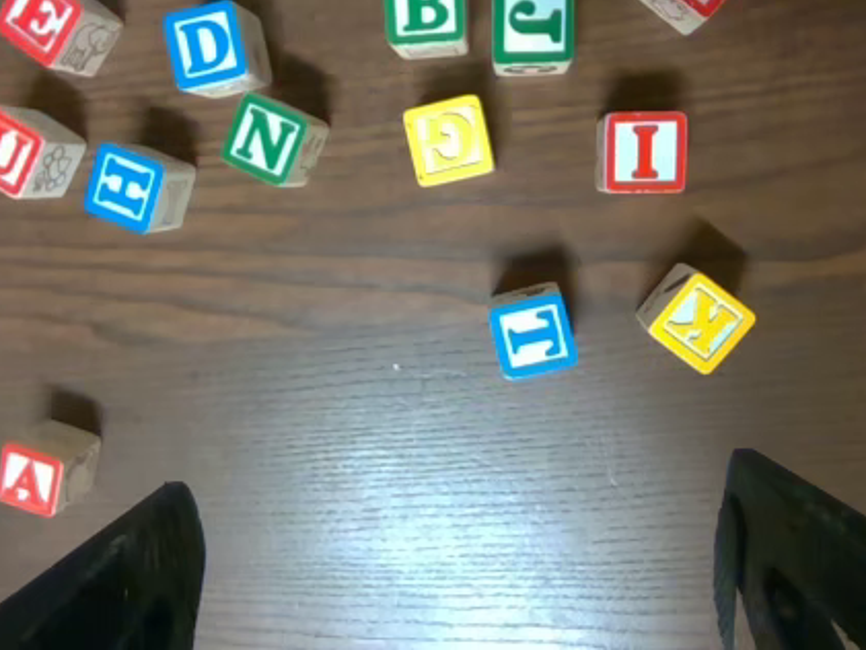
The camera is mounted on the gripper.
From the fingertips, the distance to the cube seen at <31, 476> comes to 28.4 cm.
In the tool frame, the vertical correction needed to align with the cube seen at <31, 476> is 13.7 cm down.
